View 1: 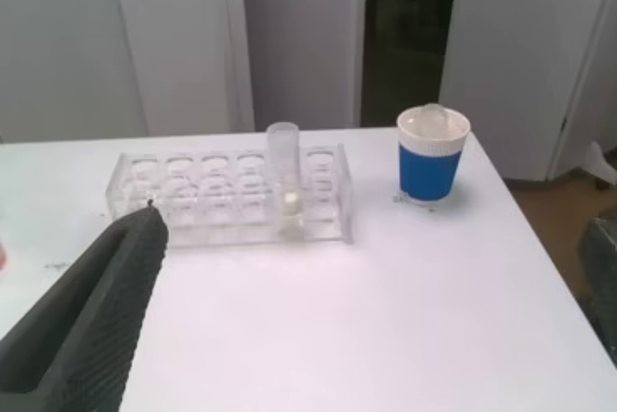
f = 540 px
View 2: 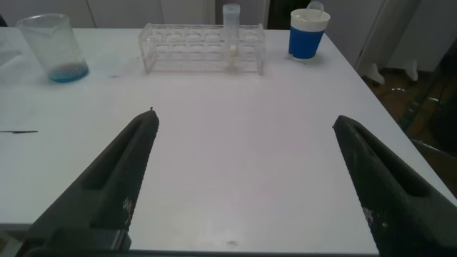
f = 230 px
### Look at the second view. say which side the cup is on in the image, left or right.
left

